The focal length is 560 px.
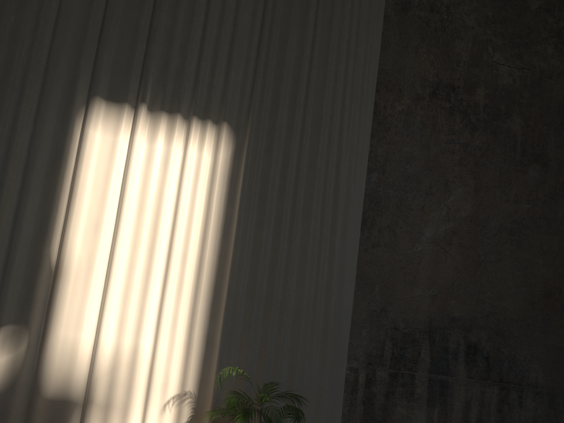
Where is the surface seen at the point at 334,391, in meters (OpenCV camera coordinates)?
(0.64, 2.22, 6.69)

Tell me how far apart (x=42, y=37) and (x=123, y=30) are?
97cm

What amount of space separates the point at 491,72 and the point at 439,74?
814mm

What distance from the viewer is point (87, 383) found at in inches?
246

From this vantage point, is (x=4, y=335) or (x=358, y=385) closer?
(x=4, y=335)

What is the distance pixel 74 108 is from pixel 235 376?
3.78m

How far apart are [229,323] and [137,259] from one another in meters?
1.35

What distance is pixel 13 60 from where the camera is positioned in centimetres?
695

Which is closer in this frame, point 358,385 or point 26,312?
point 26,312

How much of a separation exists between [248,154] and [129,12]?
2.35m

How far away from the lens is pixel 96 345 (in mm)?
6299

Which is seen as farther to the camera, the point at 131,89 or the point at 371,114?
the point at 371,114

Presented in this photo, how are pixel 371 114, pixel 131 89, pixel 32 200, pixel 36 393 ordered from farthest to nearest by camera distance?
pixel 371 114 → pixel 131 89 → pixel 32 200 → pixel 36 393

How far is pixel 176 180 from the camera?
23.1 feet

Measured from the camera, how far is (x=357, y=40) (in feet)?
25.8

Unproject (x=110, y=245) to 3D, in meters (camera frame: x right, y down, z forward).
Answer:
(-2.05, 0.41, 6.69)

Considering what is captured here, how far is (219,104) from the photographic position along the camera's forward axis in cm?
736

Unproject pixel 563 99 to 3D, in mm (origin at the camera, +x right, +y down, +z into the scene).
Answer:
(4152, -1640, 8430)

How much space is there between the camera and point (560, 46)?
8.64m

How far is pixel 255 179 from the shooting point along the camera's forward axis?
7.16 metres

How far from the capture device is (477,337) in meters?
7.32

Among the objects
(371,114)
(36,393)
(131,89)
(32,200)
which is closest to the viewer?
(36,393)

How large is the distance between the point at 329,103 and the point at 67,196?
3.53 meters
